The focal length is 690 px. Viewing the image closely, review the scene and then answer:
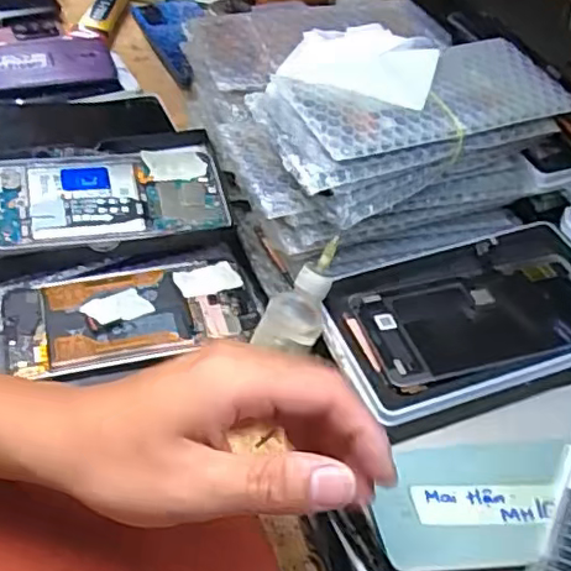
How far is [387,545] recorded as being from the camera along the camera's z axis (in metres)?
0.332

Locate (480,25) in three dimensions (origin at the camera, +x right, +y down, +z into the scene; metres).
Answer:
(0.139, -0.190, 0.519)

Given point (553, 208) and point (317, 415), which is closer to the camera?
point (317, 415)

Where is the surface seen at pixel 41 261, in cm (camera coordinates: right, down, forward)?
(-16.0, -1.6, 43.2)

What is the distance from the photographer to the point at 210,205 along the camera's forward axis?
0.481 metres

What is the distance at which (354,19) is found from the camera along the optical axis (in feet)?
1.668

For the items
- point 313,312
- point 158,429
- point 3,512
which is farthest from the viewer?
point 313,312

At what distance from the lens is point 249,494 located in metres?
0.258

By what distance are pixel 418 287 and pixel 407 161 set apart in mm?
82

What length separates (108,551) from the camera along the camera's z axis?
1.133ft

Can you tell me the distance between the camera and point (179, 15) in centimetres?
72.8

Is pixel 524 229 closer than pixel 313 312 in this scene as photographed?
No

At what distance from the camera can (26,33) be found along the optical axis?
663 millimetres

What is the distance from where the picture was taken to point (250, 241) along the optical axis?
49.4 cm

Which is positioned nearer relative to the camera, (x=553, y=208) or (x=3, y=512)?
(x=3, y=512)

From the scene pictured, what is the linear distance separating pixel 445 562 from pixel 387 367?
0.351ft

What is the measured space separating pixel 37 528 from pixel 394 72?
1.102ft

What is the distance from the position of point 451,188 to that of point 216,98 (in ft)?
0.534

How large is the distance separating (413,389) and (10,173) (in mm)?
294

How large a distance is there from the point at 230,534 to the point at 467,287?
210 millimetres

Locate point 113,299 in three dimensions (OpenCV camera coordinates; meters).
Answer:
(-0.112, 0.009, 0.432)

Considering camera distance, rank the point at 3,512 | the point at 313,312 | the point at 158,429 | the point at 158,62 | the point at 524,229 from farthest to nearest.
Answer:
the point at 158,62
the point at 524,229
the point at 313,312
the point at 3,512
the point at 158,429

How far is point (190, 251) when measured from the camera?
0.467m
